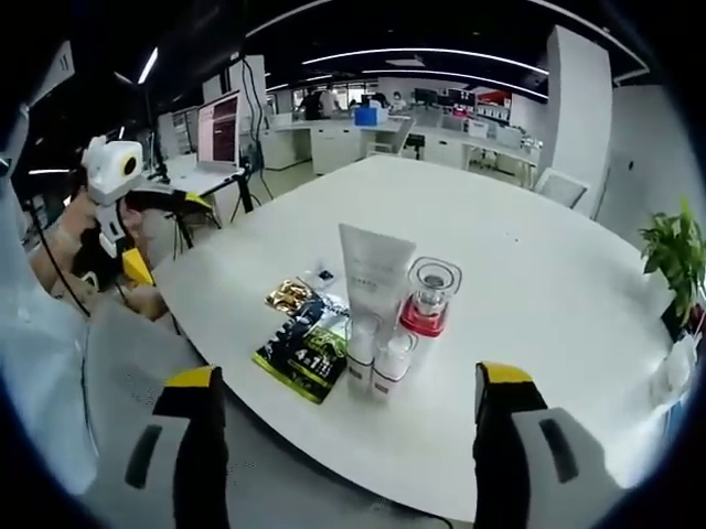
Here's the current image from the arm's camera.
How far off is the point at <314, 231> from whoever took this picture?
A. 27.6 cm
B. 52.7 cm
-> B. 52.7 cm
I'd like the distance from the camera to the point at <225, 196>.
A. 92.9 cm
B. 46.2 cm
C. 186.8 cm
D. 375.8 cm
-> C. 186.8 cm
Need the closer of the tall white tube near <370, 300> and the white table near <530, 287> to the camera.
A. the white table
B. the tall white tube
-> B. the tall white tube
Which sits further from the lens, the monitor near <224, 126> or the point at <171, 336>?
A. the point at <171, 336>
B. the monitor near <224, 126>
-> B. the monitor near <224, 126>
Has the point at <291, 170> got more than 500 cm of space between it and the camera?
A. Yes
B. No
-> B. No
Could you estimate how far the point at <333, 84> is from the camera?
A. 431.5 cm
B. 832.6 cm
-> A. 431.5 cm
